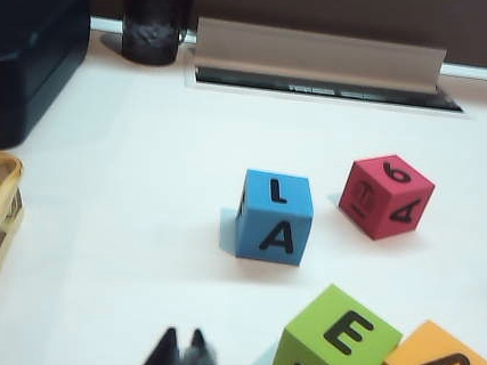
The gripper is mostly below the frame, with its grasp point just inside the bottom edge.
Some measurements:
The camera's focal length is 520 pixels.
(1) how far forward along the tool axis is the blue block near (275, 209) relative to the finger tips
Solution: 24.0 centimeters.
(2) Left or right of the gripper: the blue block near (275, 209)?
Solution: Right.
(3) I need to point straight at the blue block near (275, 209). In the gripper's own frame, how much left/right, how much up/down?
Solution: Right 3.7 centimeters, then down 14.5 centimeters.
